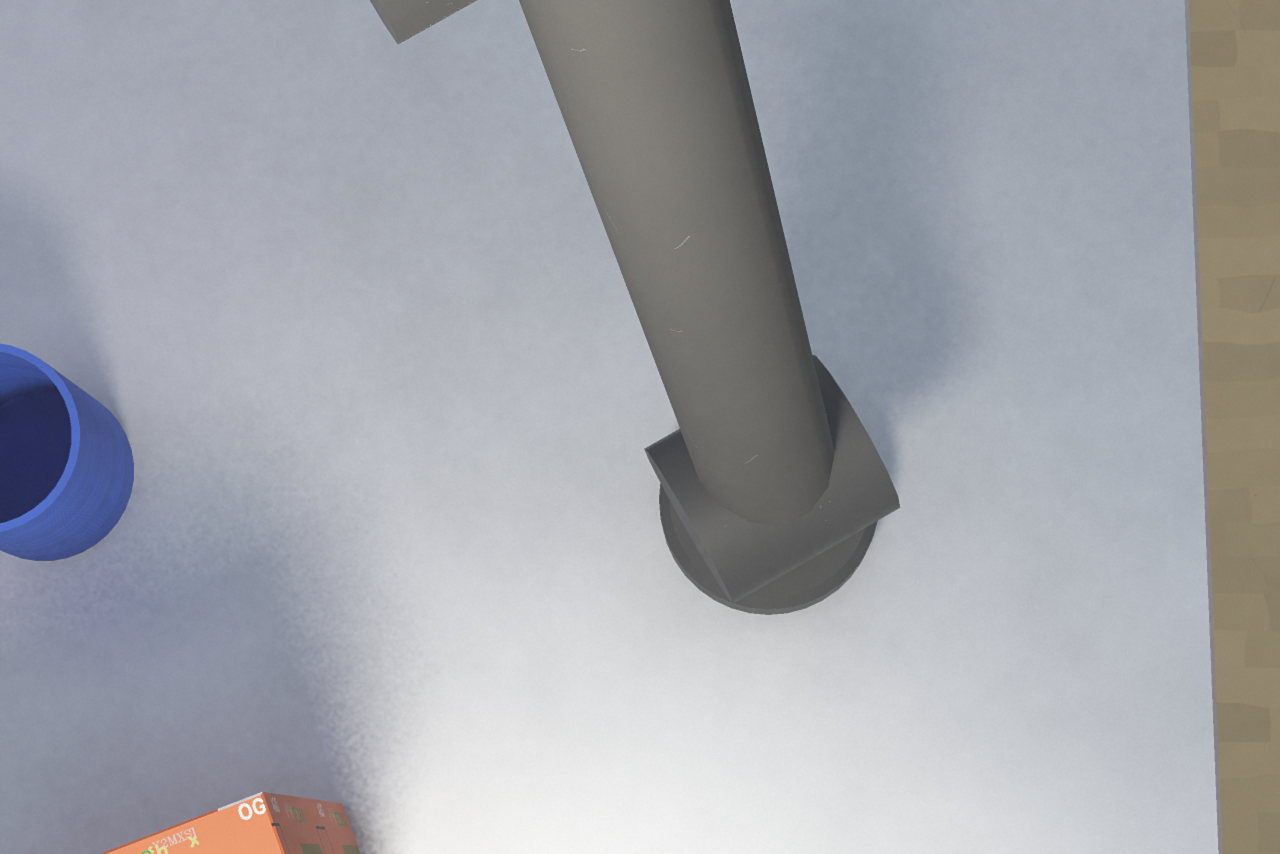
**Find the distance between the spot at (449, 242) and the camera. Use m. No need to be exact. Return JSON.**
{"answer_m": 1.2}

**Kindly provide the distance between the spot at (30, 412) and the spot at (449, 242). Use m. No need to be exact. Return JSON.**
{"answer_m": 0.2}

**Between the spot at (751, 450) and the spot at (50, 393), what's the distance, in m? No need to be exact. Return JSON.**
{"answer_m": 0.3}

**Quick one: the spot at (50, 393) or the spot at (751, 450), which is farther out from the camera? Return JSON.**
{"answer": "spot at (50, 393)"}

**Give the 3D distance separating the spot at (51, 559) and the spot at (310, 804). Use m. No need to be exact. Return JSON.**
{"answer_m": 0.2}

